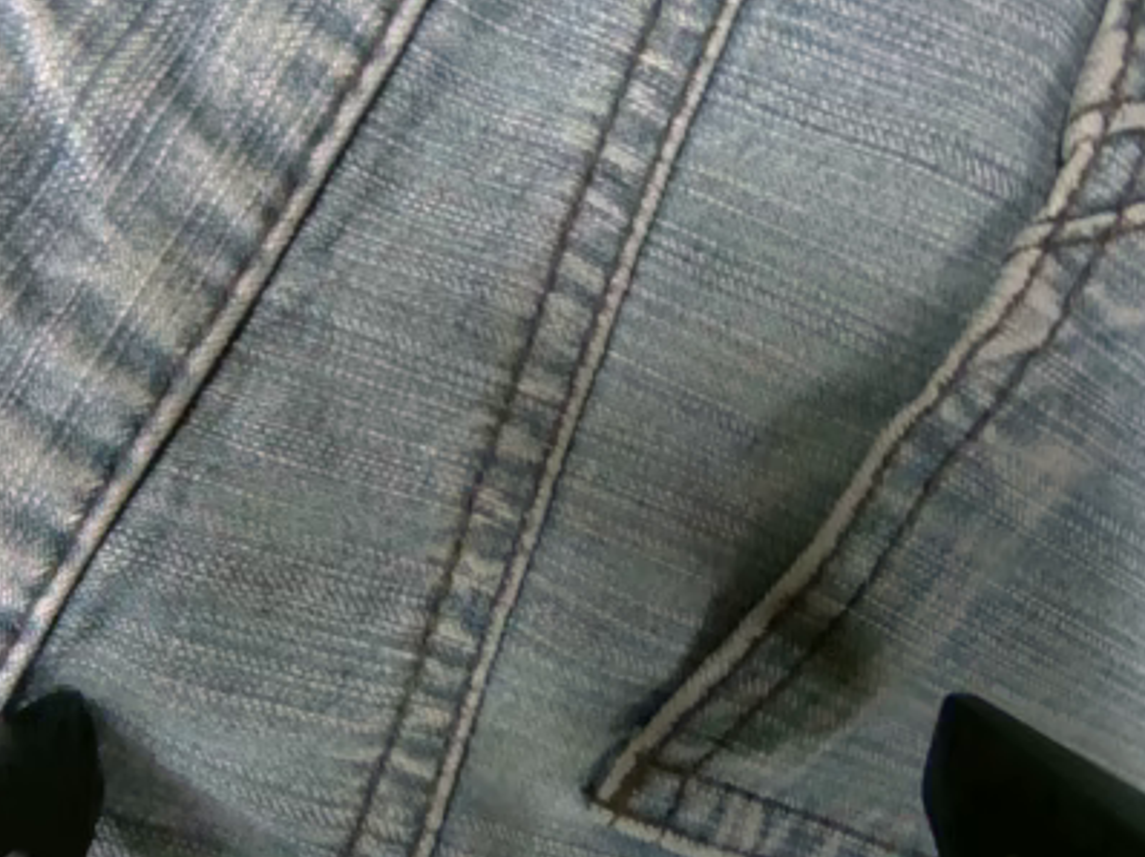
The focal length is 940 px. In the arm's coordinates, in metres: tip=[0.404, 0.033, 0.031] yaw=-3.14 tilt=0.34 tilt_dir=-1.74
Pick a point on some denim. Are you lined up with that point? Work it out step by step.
Denim: pixel (522, 343)
Where the gripper would land: (505, 698)
Error right in the picture ≈ 0.001 m
Error up in the picture ≈ 0.040 m
Picture right, in the arm's axes = (cos(yaw), sin(yaw)) = (cos(-3.14), sin(-3.14)) = (-1.000, -0.002)
Picture up, in the arm's axes = (-sin(yaw), cos(yaw)) = (0.002, -1.000)
Move = error right × picture right + error up × picture up = 0.001 × (-1.000, -0.002) + 0.040 × (0.002, -1.000) = (-0.001, -0.040) m
New position = tip + move = (0.404, 0.033) + (-0.001, -0.040) = (0.403, -0.007) m
Length of the move = √((-0.001)² + (-0.040)²) = 0.040 m
Lined up (within 0.02 m)? 0.040 ≥ 0.02, so no
